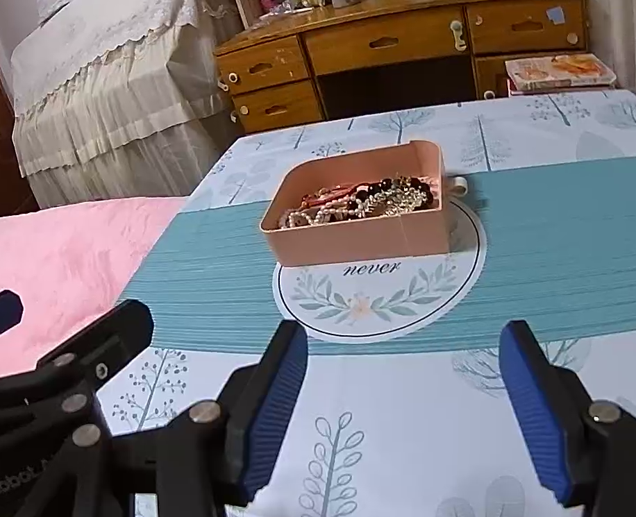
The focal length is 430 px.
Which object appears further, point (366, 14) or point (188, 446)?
point (366, 14)

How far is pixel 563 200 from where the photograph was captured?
14.15 inches

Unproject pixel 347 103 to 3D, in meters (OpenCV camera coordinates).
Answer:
(0.094, -0.547, 1.439)

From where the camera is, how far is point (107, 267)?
83.2 centimetres

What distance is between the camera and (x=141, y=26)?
1.344m

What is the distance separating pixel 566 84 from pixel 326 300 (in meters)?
0.781

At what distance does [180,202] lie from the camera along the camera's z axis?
0.952 meters

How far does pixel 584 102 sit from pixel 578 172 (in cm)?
18.8

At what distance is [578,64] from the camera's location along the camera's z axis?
0.795 metres

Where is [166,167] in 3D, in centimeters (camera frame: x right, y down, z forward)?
(-61.7, -34.5, 160.8)

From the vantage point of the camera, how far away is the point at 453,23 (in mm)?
1000

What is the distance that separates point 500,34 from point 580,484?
1.210 meters

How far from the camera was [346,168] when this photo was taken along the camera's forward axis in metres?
0.478

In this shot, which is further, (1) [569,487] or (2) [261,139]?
(2) [261,139]

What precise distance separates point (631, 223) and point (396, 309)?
0.228 meters

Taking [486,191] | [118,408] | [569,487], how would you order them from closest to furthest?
1. [569,487]
2. [118,408]
3. [486,191]

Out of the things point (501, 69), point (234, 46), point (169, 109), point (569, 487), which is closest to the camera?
point (569, 487)

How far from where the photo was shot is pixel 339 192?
0.466 m

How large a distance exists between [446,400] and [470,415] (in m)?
0.021

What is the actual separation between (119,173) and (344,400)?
1.715 metres

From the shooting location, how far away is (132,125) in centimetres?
151.2

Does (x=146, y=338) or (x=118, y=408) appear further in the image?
(x=118, y=408)

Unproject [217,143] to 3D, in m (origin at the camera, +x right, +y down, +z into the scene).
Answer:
(-0.391, -0.420, 1.542)
